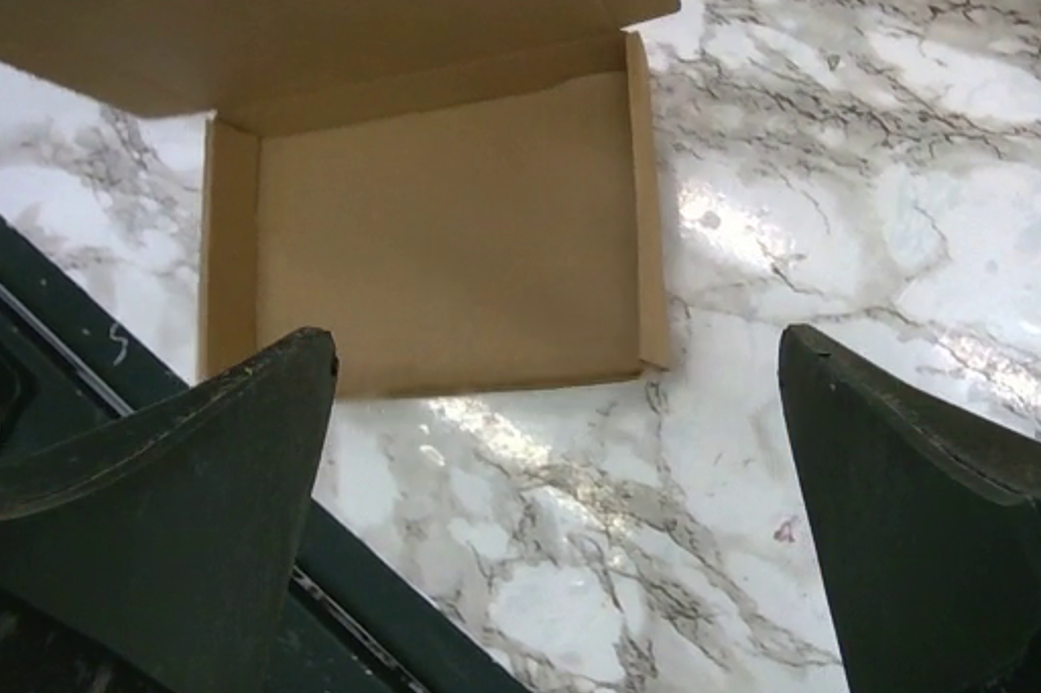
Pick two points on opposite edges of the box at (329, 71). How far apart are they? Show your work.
True span ≈ 23.1 cm
Edge pixels: (31, 71), (645, 71)
Span in the image = 645 - 31 = 614 px
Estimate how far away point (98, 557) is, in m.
0.077
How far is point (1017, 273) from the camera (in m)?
0.287
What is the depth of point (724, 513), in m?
0.300
